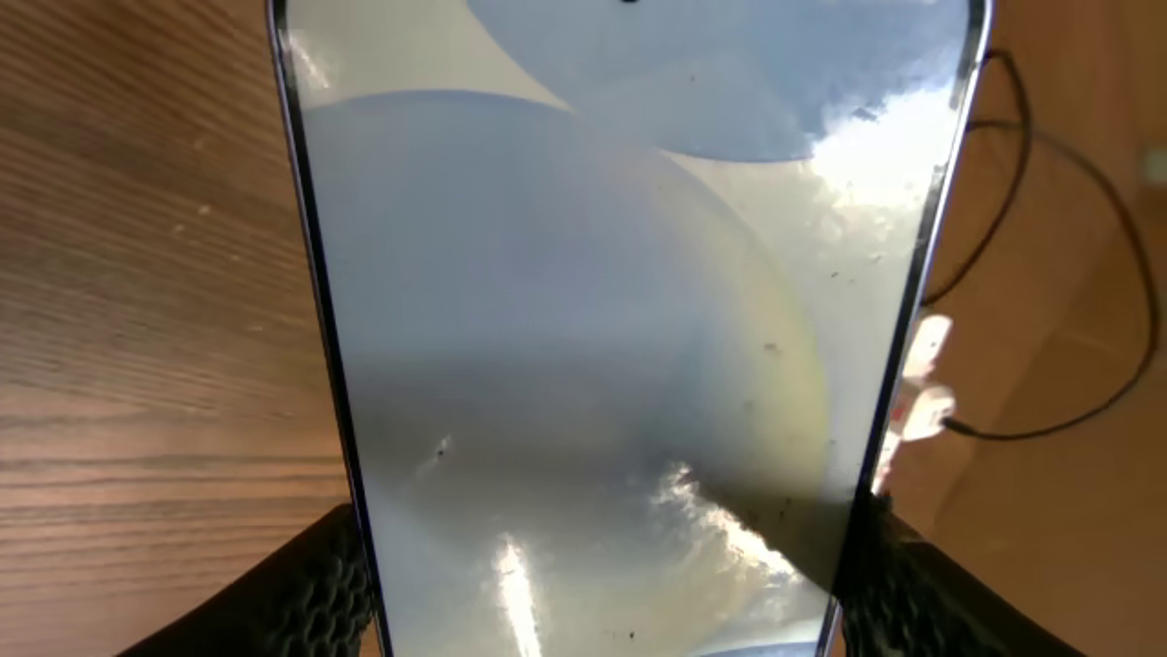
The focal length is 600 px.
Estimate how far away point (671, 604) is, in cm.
9.7
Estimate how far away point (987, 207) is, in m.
0.537
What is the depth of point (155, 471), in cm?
23.3
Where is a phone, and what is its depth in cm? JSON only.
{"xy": [622, 183], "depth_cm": 6.9}
